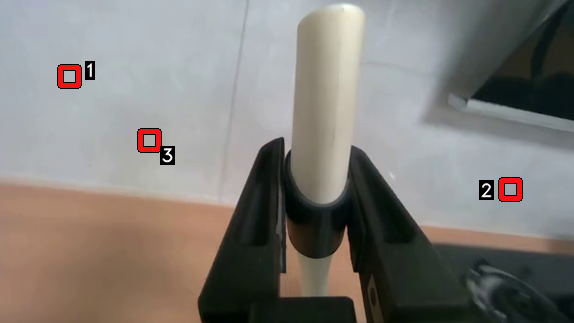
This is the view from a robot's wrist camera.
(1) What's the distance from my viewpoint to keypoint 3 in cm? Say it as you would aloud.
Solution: Sixty-nine centimetres.
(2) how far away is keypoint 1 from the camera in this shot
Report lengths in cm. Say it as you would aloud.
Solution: Sixty centimetres.
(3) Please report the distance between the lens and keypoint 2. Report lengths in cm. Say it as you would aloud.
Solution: Seventy-seven centimetres.
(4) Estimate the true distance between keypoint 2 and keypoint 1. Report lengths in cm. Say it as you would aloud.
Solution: One hundred four centimetres.
